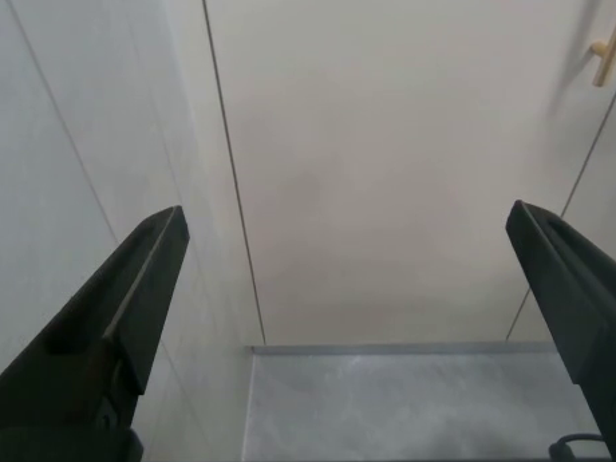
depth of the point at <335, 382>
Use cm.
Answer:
I'd say 74.1 cm.
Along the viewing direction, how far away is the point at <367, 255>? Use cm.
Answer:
About 61.4 cm.
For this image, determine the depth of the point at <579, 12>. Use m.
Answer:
Looks like 0.397 m.
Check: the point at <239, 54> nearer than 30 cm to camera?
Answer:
No
